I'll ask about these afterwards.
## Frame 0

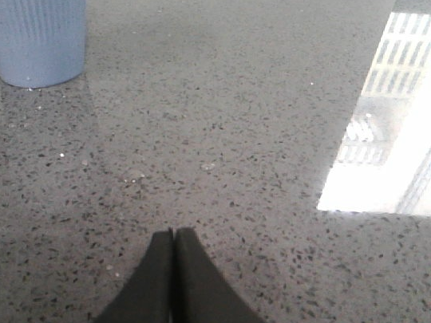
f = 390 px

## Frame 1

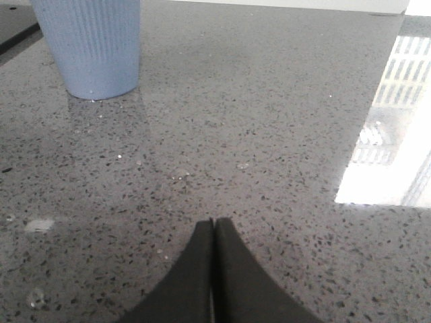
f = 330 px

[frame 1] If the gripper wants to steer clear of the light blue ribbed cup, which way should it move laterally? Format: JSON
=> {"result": "right"}
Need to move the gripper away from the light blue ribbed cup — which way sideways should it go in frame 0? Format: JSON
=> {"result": "right"}
